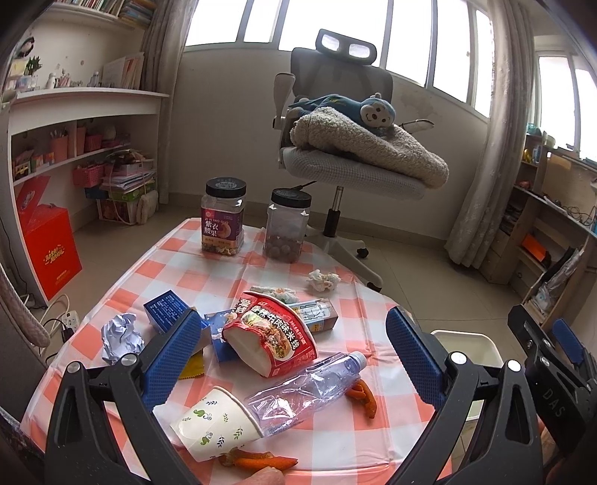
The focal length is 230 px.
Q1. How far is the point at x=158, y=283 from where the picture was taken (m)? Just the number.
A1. 0.397

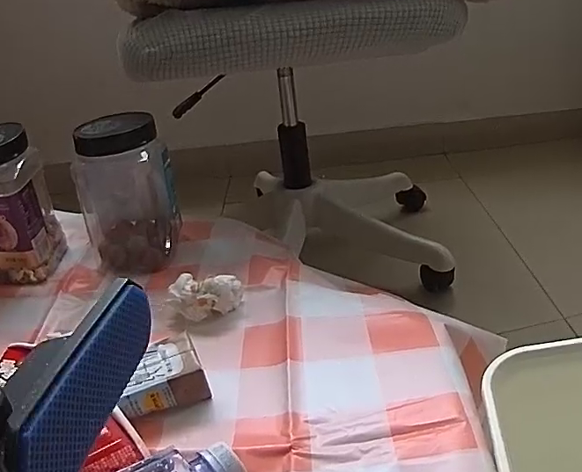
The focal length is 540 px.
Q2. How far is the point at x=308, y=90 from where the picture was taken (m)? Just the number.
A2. 1.379

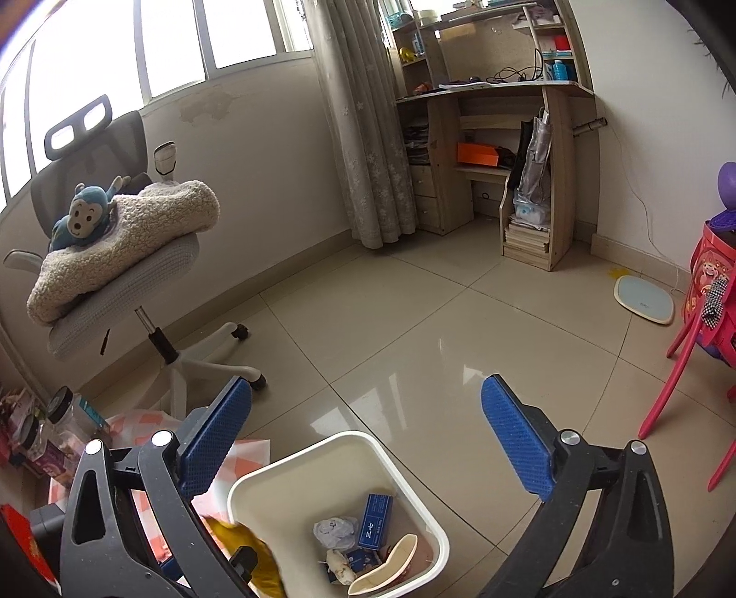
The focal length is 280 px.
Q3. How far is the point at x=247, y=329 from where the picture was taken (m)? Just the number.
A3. 1.034

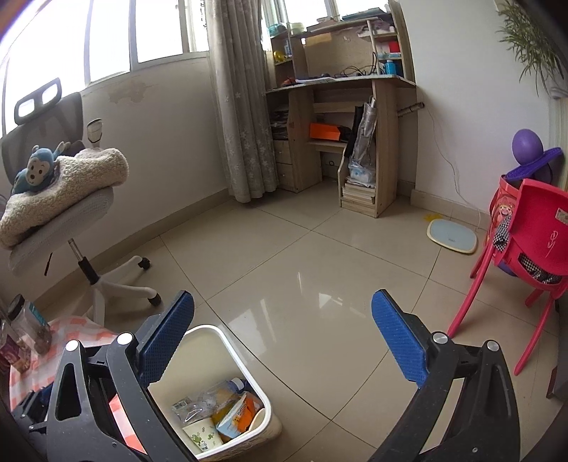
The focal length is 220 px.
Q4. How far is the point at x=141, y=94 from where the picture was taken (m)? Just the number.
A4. 0.888

